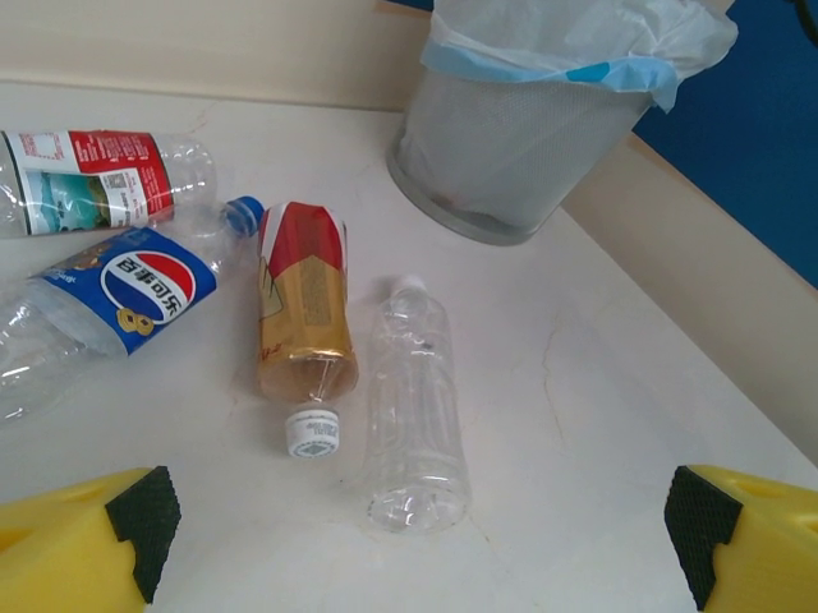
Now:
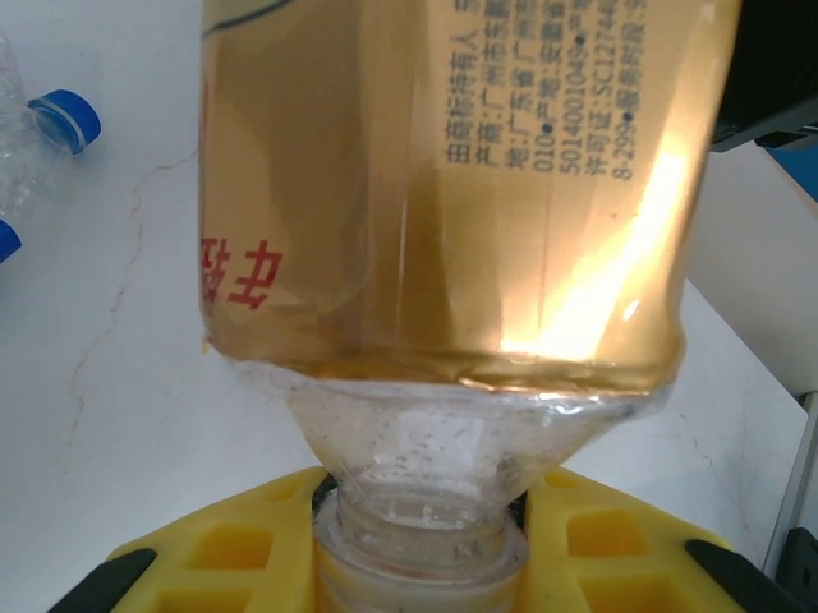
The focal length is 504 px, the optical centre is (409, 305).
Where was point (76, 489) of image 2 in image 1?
[233, 456]
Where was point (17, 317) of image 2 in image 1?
[199, 337]
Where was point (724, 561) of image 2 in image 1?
on the gripper
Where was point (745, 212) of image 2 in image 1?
[767, 310]
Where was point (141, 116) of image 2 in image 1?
hidden
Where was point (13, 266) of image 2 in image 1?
[198, 304]
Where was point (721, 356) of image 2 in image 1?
[754, 437]
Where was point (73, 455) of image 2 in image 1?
[232, 433]
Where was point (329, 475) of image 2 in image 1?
on the gripper
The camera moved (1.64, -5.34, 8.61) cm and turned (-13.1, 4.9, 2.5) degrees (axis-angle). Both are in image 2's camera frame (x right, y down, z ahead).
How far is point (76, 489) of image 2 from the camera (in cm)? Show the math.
Same point in image 1: (233, 456)
Lens distortion: small
Corrected for the turn = (233, 456) rotated by (13.1, -4.9, -2.5) degrees = (196, 348)
Parallax in y = 348 − 489 = -141 px
Pixels from centre = 348 − 305 = 43 px
Depth = (focal length × move down − pixels from centre × move ahead) ÷ parallax = (504 × (-5.34) − 43 × 8.61) ÷ (-141) = (-2691.36 − 370.23) ÷ (-141) = -3061.59 ÷ (-141) = 21.7 cm
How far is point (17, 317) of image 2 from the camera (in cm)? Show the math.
Same point in image 1: (199, 337)
Lens distortion: small
Corrected for the turn = (199, 337) rotated by (13.1, -4.9, -2.5) degrees = (143, 231)
Parallax in x = 143 − 17 = 126 px
Pixels from centre = 143 − 409 = -266 px
Depth = (focal length × move right − pixels from centre × move ahead) ÷ parallax = (504 × 1.64 − (-266) × 8.61) ÷ 126 = (826.56 − (-2290.26)) ÷ 126 = 3116.82 ÷ 126 = 24.7 cm
